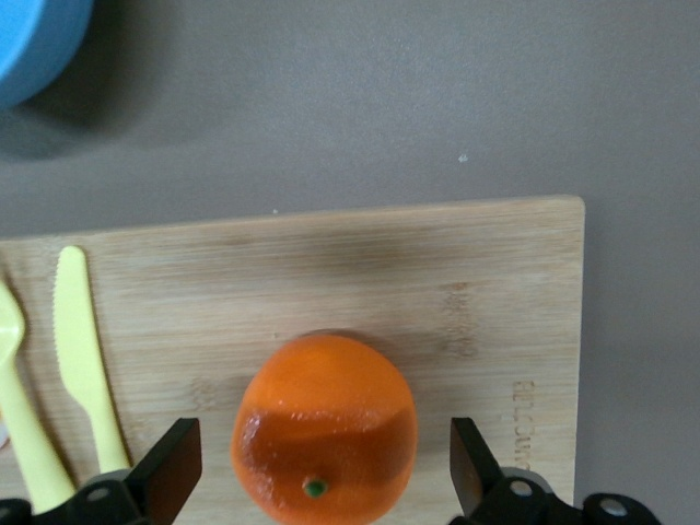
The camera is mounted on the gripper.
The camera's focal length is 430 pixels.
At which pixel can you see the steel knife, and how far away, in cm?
I'd need a view that shows the steel knife, and this one doesn't.
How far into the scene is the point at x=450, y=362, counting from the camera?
around 19.6 cm
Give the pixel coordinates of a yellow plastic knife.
x=85, y=356
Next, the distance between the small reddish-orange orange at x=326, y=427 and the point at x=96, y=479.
around 7.1 cm
